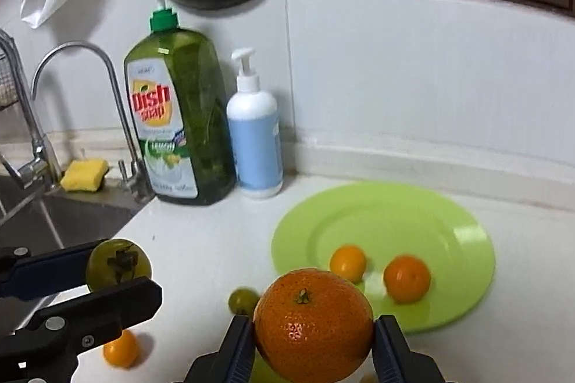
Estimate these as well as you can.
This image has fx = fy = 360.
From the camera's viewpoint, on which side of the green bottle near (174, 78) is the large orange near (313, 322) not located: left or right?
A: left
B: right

A

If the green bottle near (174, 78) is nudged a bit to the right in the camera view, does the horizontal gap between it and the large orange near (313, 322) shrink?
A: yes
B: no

A

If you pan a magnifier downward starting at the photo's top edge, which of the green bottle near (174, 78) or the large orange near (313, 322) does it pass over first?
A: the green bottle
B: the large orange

A

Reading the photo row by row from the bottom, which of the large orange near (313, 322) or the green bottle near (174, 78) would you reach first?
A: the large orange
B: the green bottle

A

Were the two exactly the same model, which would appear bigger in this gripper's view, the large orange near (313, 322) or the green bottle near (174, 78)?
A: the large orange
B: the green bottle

A

